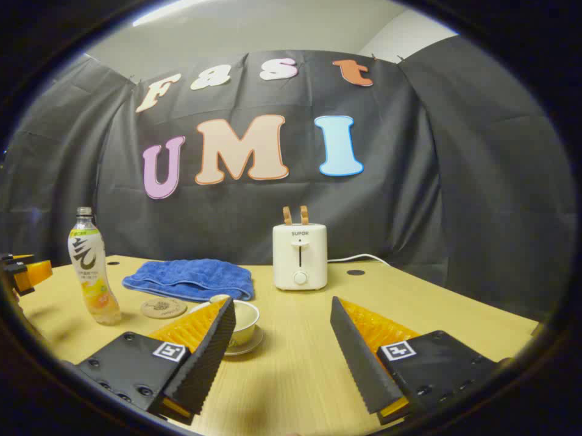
The point at [173, 299]: more than 200 mm from the lens or not?
(A) No (B) Yes
B
Can you tell how far the cup at [244, 315] is from the camera?
(A) 94 mm (B) 149 mm (C) 236 mm
C
Estimate the distance that separates the cup at [244, 315] and the point at [345, 254].
(A) 617 mm (B) 871 mm
A
